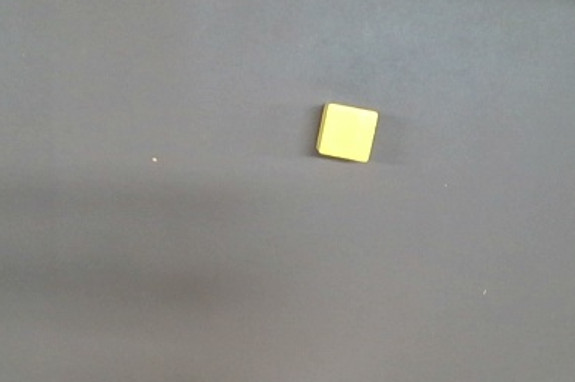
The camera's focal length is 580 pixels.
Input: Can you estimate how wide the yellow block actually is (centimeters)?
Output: roughly 5.1 centimeters
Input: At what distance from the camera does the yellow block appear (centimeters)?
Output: roughly 56.4 centimeters
